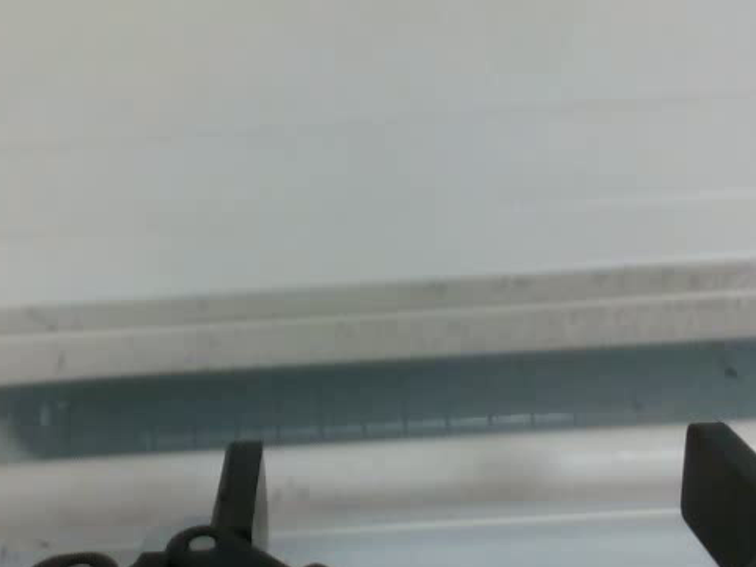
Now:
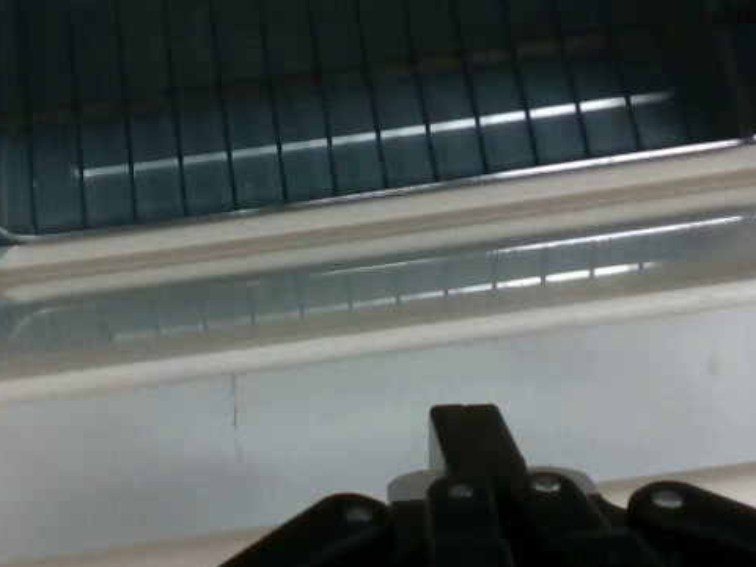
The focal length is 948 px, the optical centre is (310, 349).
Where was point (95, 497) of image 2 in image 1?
out of view
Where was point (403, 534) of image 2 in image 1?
on the gripper
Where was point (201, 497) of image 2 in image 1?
out of view
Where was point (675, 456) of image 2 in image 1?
out of view
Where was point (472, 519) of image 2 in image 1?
on the gripper
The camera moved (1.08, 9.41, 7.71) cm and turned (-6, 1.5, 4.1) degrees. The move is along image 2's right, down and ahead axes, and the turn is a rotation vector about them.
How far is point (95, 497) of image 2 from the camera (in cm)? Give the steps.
Same point in image 1: out of view, so can't triangulate
Estimated depth ≈ 43.4 cm
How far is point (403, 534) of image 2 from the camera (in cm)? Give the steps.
Same point in image 1: it moves with the camera, so can't triangulate
Estimated depth ≈ 14.6 cm
